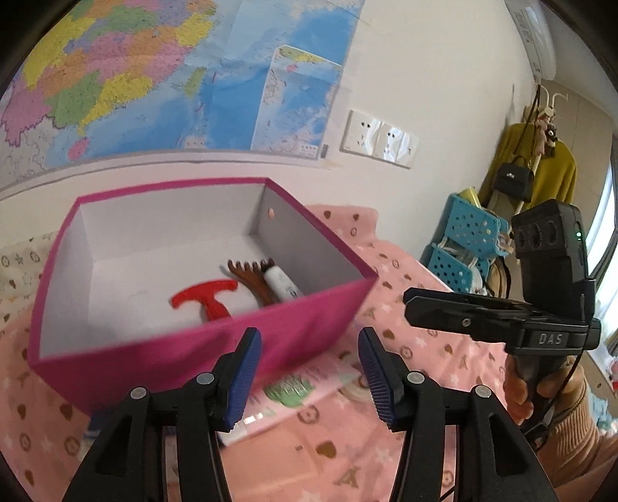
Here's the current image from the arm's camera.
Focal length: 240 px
In camera coordinates, the surface at column 181, row 317 has a depth of twenty-four centimetres.
In camera coordinates, the surface at column 333, row 387 has a depth of twenty centimetres.
In camera coordinates, the surface at column 360, row 382 has a depth of twenty-four centimetres.
In camera coordinates, the surface at column 298, row 372 has a depth of twenty-one centimetres.
In camera coordinates, the surface at column 115, row 356 has a depth of nine centimetres.
In camera coordinates, the surface at column 236, row 319 has a depth of fourteen centimetres.
